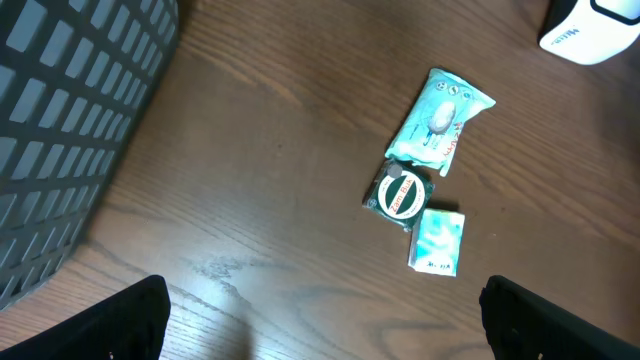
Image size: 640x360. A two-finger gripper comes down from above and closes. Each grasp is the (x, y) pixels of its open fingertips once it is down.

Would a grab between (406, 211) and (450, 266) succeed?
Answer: No

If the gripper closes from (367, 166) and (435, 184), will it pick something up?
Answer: Yes

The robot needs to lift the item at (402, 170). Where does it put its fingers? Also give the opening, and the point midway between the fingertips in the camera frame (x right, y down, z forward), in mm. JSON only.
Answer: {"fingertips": [[383, 146], [443, 178]], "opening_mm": 85, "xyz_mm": [111, -22, 397]}

